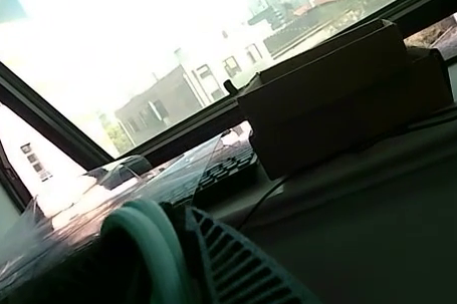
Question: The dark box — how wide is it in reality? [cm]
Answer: 8.7 centimeters.

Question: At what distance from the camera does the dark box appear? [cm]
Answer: 39.7 centimeters.

